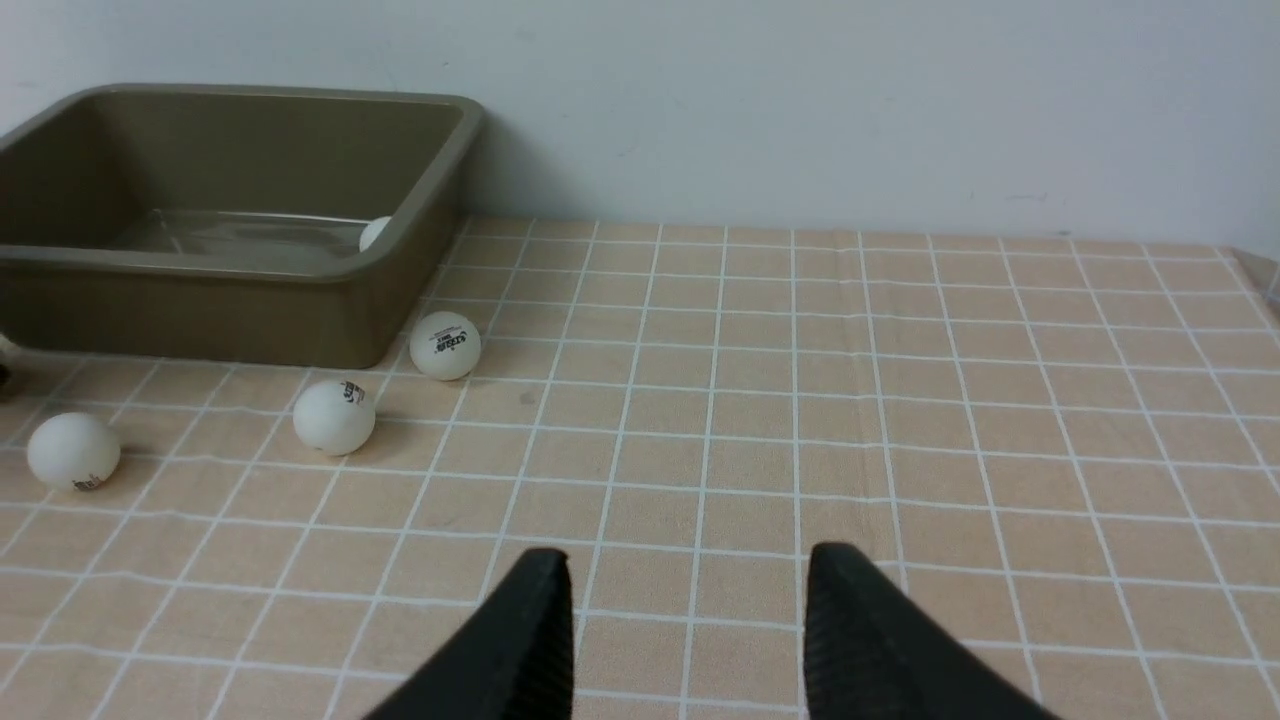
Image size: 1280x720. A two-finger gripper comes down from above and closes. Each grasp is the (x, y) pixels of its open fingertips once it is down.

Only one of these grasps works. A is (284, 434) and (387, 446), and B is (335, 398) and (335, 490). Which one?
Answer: A

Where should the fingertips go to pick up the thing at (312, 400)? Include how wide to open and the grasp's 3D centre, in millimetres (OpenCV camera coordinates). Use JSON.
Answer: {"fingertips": [[286, 440], [388, 438]], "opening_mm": 54, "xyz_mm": [-172, 34, 484]}

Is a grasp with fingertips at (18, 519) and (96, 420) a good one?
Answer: Yes

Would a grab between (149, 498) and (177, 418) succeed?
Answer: No

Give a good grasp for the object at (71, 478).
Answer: [[14, 471], [150, 457]]

